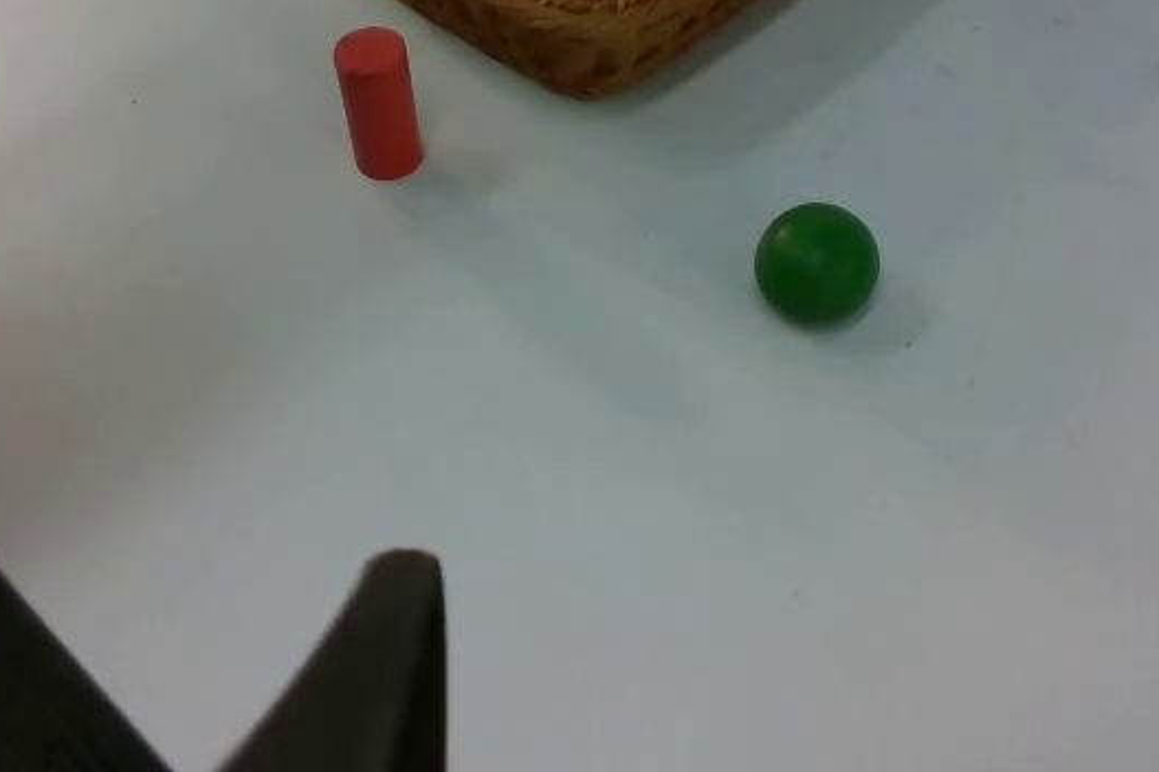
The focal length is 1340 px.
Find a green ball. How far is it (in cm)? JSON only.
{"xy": [819, 256], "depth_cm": 47.6}
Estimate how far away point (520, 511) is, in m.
0.46
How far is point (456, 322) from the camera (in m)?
0.51
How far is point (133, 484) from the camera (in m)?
0.47
